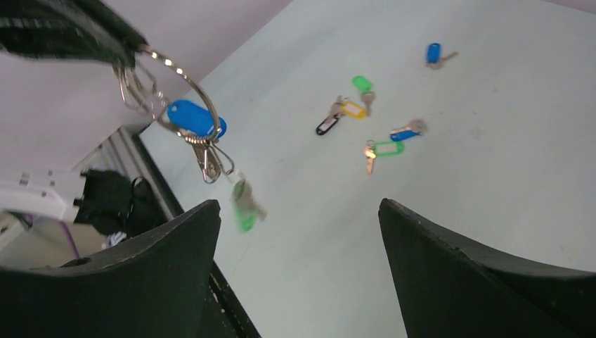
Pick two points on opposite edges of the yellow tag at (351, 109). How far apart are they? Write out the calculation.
Actual size: about 4.8 cm
Opposite edges: (342, 105), (366, 116)
Size in pixels = sqrt((366 - 342)^2 + (116 - 105)^2) = 26 px
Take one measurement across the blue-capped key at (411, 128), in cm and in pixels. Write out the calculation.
Actual size: about 5.7 cm
Opposite edges: (390, 135), (426, 124)
Size in pixels = sqrt((426 - 390)^2 + (135 - 124)^2) = 38 px
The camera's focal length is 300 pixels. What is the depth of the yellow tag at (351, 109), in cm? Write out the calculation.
Depth = focal length * actual size / size in pixels = 300 * 4.8 / 26 = 55.4 cm
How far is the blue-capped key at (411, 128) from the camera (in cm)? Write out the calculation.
Depth = focal length * actual size / size in pixels = 300 * 5.7 / 38 = 45.0 cm
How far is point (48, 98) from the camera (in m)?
0.620
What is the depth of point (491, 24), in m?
0.520
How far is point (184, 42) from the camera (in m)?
0.716
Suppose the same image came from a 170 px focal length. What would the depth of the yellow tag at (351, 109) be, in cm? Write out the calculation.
Depth = focal length * actual size / size in pixels = 170 * 4.8 / 26 = 31.4 cm
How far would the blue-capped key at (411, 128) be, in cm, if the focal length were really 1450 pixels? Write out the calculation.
Depth = focal length * actual size / size in pixels = 1450 * 5.7 / 38 = 217.5 cm
